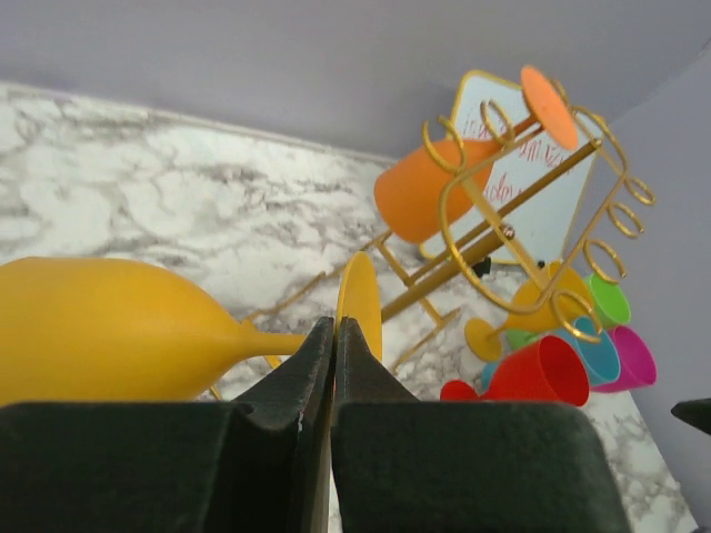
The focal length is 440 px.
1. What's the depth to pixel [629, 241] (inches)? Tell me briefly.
Looking through the camera, pixel [629, 241] is about 34 in away.
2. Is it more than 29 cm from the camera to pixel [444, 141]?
yes
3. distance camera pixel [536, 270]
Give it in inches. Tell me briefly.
The camera is separated from pixel [536, 270] by 9 in.
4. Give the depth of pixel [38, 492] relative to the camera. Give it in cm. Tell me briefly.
Pixel [38, 492] has a depth from the camera of 3 cm.
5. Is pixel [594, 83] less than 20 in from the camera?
no
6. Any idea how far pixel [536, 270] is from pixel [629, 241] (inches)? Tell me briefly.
The real-world distance between pixel [536, 270] and pixel [629, 241] is approximately 30 in.
